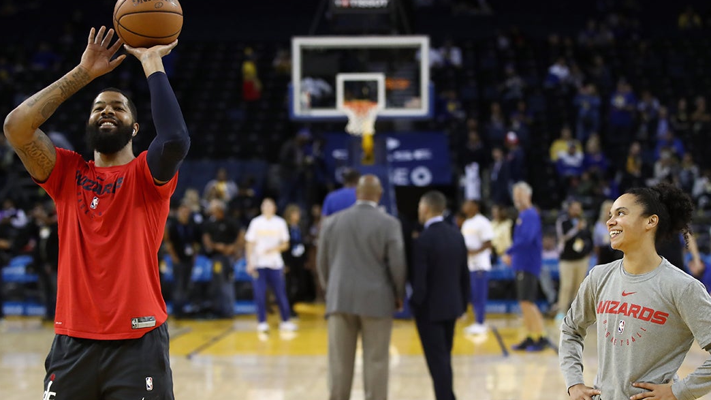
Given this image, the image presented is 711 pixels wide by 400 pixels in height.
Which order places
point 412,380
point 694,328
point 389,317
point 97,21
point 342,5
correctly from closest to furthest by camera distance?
1. point 694,328
2. point 389,317
3. point 412,380
4. point 342,5
5. point 97,21

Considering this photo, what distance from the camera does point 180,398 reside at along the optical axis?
7.75m

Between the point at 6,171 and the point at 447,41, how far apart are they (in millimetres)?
9642

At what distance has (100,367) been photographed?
3207mm

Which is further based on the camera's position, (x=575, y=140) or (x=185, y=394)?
(x=575, y=140)

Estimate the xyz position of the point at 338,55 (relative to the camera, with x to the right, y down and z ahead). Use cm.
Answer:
(-27, -226, 1450)

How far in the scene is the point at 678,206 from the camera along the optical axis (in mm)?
3437

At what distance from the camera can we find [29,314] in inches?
572

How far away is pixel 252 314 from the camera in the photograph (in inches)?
565

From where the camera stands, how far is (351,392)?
817cm

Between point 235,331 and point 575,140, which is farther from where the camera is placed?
point 575,140

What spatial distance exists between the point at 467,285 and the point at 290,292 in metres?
7.45

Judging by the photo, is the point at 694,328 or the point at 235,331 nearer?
the point at 694,328

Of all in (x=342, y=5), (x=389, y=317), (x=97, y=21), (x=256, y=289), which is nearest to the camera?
(x=389, y=317)

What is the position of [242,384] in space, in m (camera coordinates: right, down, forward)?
(-1.03, 1.68, 8.45)

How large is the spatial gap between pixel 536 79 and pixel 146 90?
8.53 meters

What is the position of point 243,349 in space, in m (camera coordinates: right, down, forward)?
(-1.30, 1.73, 10.76)

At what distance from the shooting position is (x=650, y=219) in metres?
3.36

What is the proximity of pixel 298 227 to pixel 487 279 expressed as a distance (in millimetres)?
3016

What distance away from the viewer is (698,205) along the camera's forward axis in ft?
50.3

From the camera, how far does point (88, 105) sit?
798 inches

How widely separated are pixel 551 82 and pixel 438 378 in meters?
13.9

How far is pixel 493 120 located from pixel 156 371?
15.4 metres
